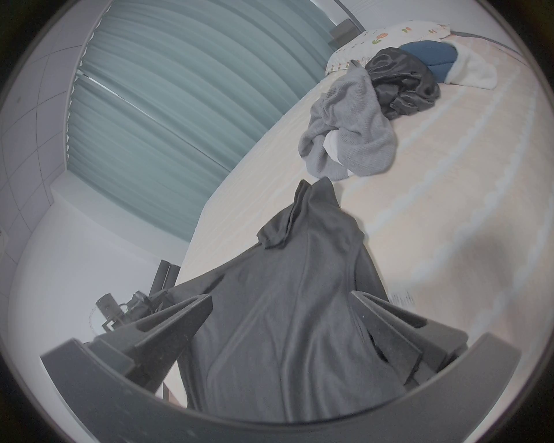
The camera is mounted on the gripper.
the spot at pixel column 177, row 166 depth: 143 cm
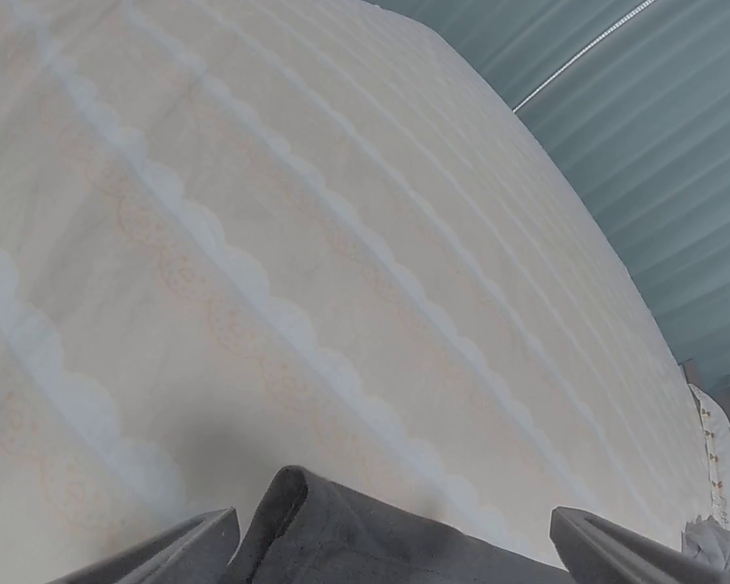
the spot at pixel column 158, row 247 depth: 12 cm
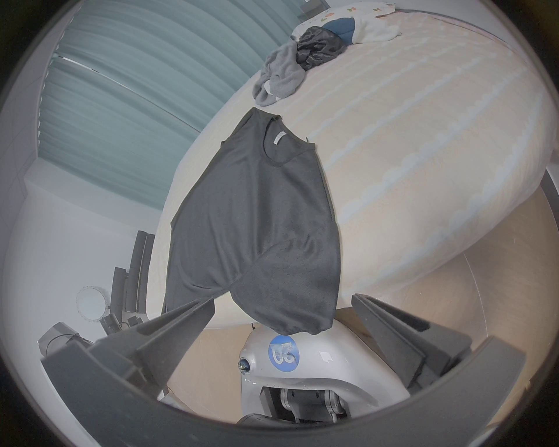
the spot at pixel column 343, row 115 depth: 20 cm
